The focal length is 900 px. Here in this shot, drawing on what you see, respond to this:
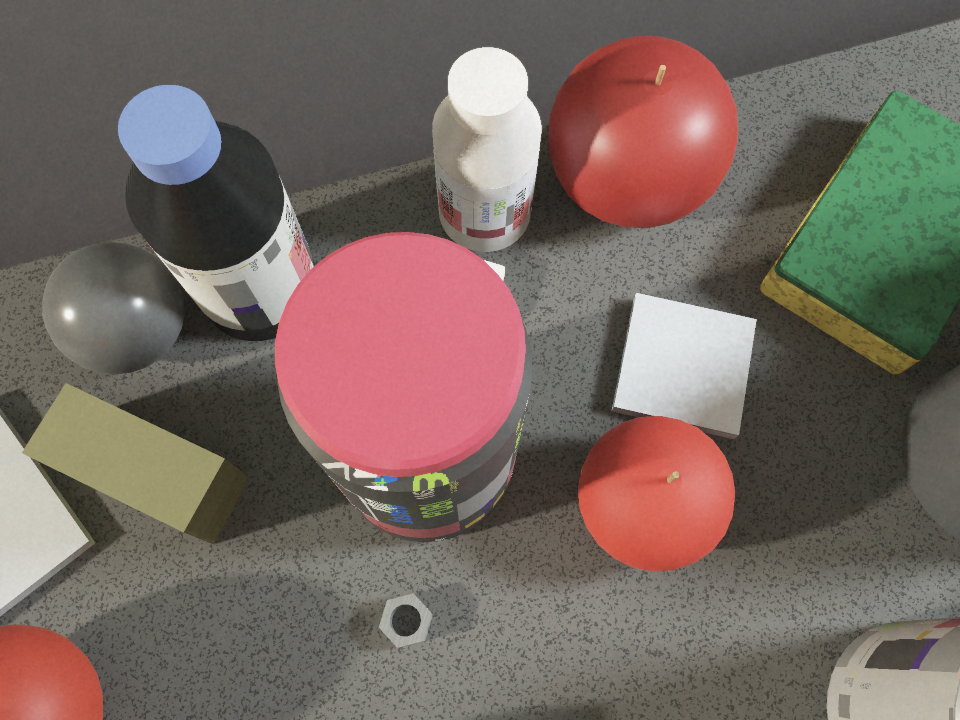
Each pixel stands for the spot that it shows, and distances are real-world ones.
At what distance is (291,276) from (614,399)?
15.1 cm

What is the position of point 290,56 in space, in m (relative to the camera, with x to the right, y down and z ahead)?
(-0.153, -0.244, 0.723)

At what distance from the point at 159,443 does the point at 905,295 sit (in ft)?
1.051

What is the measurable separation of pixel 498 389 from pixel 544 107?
0.711 m

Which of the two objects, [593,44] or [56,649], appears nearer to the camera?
[56,649]

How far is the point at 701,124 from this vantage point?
36.8cm

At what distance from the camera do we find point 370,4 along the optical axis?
2.278ft

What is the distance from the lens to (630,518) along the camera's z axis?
13.30 inches

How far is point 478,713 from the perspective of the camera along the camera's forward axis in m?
0.365

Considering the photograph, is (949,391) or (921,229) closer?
(949,391)

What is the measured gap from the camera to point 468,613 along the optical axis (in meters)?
0.377

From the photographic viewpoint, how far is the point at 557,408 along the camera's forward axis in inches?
15.92

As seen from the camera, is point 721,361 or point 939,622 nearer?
point 939,622

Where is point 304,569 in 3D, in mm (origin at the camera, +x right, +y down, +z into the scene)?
(-75, 89, 382)

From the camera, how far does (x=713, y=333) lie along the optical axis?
407 millimetres

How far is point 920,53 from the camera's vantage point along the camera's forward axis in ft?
1.521

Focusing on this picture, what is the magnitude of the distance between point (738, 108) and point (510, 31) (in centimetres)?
37.4
